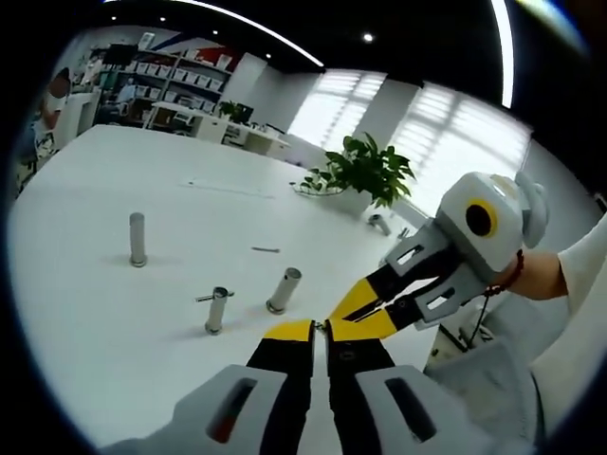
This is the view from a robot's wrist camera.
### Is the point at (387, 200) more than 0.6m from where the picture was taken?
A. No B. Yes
B.

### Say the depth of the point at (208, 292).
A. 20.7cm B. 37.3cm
A.

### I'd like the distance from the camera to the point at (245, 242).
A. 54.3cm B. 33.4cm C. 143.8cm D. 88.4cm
B.

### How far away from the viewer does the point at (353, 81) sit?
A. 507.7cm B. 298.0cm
B.

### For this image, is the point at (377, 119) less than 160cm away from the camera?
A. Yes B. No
B.

